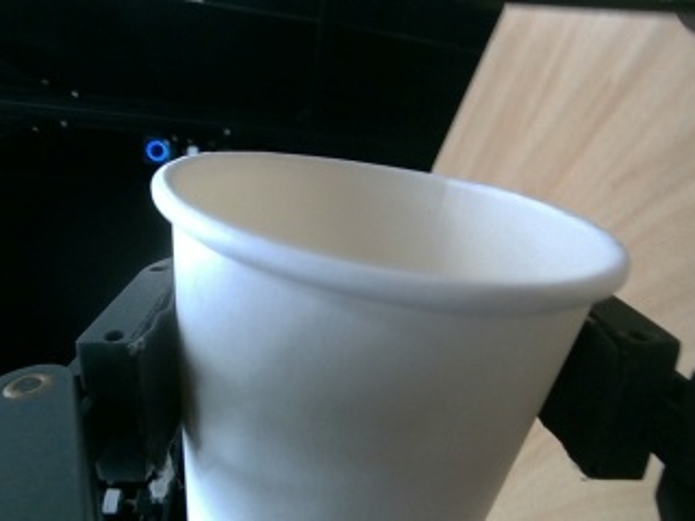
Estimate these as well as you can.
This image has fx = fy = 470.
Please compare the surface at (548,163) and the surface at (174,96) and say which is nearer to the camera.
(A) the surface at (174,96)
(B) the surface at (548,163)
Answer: B
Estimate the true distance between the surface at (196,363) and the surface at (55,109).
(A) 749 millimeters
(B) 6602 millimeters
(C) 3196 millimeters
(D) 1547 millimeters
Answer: D
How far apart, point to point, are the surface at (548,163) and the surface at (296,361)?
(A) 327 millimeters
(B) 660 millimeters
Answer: A
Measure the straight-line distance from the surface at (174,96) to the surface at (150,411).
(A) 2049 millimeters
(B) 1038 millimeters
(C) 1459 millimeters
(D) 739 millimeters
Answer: C
